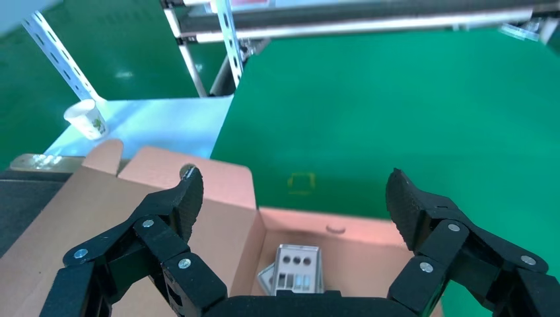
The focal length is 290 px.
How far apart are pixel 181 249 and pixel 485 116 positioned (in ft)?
1.607

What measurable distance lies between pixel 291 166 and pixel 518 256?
0.330 metres

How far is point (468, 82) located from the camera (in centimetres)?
48.6

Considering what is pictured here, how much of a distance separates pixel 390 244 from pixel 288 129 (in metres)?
0.238

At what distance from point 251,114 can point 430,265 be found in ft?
1.475

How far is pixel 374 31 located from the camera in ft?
2.600

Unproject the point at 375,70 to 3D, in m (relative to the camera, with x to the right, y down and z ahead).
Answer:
(0.181, -0.175, 0.547)

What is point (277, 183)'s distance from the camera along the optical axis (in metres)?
0.398

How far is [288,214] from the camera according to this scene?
322mm

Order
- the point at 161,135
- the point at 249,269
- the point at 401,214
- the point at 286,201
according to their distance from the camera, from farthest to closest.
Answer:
the point at 161,135
the point at 286,201
the point at 249,269
the point at 401,214

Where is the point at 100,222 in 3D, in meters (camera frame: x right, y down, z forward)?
(-0.198, 0.067, 0.313)

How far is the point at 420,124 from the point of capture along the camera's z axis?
43.8 centimetres

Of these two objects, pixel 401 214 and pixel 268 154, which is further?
pixel 268 154

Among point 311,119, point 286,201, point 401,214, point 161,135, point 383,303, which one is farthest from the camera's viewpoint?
point 161,135

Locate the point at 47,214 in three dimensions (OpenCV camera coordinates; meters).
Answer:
(-0.266, 0.060, 0.324)

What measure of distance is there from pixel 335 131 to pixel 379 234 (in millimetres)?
192

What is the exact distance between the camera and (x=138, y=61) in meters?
2.170

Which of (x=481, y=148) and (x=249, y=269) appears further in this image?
(x=481, y=148)

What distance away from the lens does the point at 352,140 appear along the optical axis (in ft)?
1.423

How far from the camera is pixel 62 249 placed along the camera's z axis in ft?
0.975

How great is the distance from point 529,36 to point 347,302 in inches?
28.57

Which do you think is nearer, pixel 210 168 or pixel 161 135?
pixel 210 168

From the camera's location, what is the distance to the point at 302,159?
0.423 m
